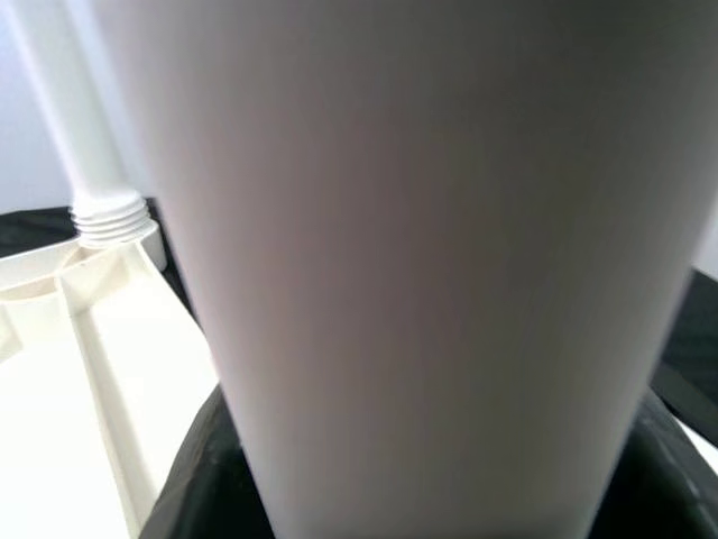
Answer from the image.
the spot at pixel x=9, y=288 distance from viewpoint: 356 millimeters
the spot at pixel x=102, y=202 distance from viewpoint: 423 millimeters
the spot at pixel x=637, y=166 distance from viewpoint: 43 millimeters
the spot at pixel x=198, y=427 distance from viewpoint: 67 millimeters
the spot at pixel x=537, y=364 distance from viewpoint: 51 millimeters
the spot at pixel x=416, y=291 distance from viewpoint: 47 millimeters
